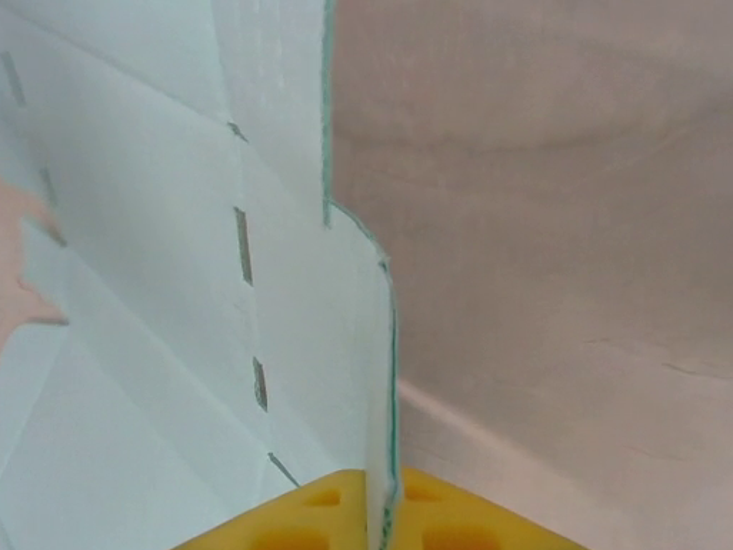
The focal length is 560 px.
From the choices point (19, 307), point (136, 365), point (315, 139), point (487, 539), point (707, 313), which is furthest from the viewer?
point (19, 307)

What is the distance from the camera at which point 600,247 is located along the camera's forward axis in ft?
0.590

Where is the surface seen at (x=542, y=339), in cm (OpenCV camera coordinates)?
(5.7, 2.1, 18.3)

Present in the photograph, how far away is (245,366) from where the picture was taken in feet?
0.598

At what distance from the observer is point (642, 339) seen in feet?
0.562

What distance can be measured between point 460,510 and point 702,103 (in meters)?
0.160

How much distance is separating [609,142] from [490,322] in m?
0.070

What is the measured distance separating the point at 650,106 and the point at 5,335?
311mm

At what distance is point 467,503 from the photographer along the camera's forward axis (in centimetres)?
7.5

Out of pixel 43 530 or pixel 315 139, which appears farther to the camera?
pixel 43 530

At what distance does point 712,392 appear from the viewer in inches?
6.38

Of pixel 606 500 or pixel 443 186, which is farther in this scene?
pixel 443 186

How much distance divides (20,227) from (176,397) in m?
0.146

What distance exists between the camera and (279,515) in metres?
0.073

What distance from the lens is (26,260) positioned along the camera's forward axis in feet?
0.948

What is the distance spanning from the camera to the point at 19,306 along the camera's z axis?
28.6cm

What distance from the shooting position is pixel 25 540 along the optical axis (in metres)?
0.263

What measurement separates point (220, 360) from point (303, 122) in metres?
0.096

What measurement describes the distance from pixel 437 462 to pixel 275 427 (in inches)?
2.27

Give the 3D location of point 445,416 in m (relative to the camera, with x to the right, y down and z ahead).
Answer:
(0.027, 0.049, 0.192)

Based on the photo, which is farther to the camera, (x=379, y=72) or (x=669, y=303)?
(x=379, y=72)

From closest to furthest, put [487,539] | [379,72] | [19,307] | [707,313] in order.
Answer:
[487,539]
[707,313]
[379,72]
[19,307]

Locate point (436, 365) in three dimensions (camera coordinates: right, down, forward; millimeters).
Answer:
(24, 31, 196)
